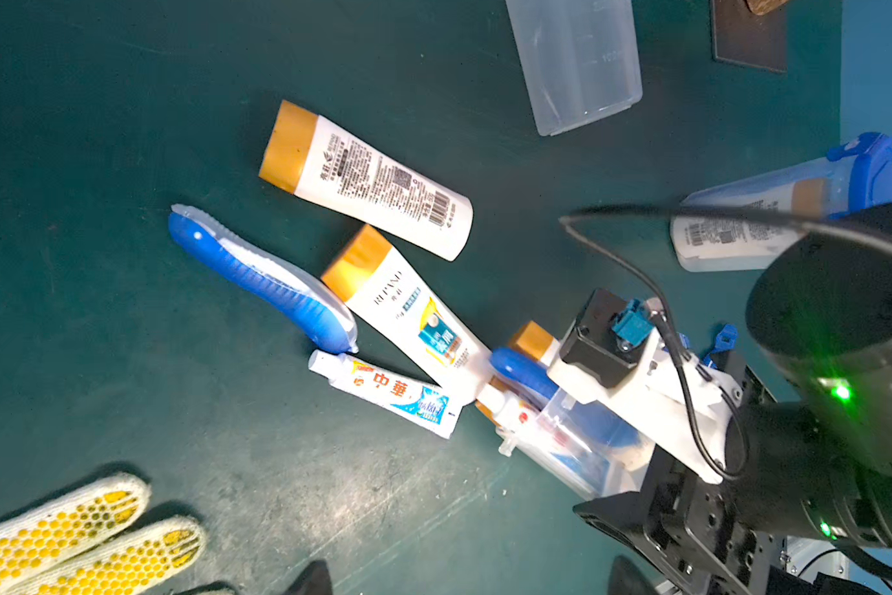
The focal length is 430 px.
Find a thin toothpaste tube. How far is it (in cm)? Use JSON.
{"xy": [386, 393], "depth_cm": 25.9}
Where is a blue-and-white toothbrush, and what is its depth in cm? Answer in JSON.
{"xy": [259, 277], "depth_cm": 21.9}
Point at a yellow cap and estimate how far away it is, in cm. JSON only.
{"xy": [288, 146], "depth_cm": 21.6}
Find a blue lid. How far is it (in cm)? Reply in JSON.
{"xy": [880, 173], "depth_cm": 29.6}
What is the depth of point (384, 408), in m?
0.273
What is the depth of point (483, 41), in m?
0.295
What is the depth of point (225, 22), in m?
0.220
